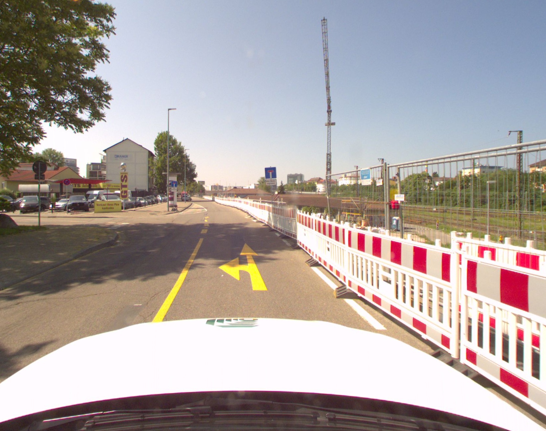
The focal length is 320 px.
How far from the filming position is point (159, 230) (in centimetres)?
1404

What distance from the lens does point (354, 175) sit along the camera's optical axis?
258 inches

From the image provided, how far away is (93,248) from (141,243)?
1.81 meters

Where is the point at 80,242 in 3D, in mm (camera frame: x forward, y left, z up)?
(9584, 6232, -875)

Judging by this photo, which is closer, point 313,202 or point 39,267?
point 39,267

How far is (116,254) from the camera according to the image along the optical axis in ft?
27.9

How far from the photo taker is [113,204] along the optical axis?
91.7ft

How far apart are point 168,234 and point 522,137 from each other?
2049 inches

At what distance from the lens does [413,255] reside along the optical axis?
366 cm

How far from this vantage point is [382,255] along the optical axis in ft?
14.0

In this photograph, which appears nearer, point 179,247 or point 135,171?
point 179,247

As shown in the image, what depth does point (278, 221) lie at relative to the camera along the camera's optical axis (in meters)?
12.6

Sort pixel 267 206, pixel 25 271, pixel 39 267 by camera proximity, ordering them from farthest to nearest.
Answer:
pixel 267 206 → pixel 39 267 → pixel 25 271

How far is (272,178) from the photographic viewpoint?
17.0 m

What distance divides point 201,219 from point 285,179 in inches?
274

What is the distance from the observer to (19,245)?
8.49 meters

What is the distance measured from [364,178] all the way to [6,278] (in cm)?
708

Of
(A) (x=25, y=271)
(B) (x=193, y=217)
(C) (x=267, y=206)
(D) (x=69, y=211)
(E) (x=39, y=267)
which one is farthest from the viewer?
(D) (x=69, y=211)

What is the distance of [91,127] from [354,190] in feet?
41.6

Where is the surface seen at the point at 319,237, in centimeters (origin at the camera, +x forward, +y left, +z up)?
(683, -91, -44)

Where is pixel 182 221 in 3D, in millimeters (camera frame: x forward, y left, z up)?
(19010, 5647, -378)

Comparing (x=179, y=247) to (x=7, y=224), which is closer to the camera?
(x=179, y=247)

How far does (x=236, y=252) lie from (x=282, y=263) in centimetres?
187
